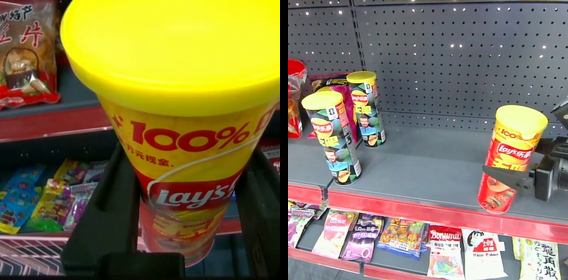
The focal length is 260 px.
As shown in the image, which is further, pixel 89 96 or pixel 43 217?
pixel 43 217

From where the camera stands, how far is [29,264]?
24.16 inches

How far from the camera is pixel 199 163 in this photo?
6.8cm

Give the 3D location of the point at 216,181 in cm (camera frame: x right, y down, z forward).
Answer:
(2.5, 1.3, 7.8)

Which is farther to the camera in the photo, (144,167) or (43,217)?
(43,217)

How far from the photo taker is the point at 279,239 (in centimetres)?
6.4

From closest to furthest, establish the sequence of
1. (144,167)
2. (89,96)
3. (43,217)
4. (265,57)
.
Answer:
(265,57)
(144,167)
(89,96)
(43,217)

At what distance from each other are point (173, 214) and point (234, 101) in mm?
60

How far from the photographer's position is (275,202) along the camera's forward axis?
0.076 metres

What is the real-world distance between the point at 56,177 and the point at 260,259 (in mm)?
856

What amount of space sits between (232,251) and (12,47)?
0.964 m

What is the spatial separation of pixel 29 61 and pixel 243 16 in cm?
46.2

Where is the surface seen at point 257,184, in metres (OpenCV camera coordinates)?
(0.040, 0.015, 0.082)

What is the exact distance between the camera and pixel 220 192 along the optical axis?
8.5cm

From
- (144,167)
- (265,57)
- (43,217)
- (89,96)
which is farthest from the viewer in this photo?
(43,217)

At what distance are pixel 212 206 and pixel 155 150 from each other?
0.137ft

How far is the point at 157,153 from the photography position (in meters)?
0.067

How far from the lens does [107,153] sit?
2.966 feet

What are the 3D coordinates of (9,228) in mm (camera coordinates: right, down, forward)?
(-382, 263, 789)

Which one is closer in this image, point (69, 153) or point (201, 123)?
point (201, 123)

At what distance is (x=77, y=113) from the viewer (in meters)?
0.421

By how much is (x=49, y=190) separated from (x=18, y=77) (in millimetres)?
469

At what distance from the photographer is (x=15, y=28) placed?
481mm
